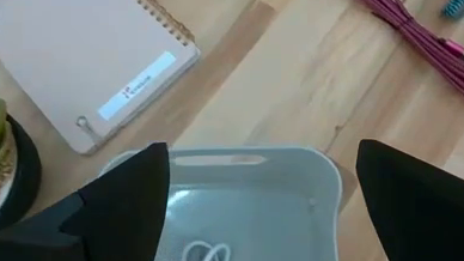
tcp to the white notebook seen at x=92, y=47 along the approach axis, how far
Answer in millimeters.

It's 235 mm.

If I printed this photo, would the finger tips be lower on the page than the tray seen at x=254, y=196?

No.

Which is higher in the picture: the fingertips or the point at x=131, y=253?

The fingertips are higher in the picture.

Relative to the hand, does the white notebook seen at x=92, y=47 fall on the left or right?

My answer: left.

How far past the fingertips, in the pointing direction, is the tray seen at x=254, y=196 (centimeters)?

15.1 cm.

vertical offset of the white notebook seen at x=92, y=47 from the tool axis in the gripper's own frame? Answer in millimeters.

It's 24 mm down.

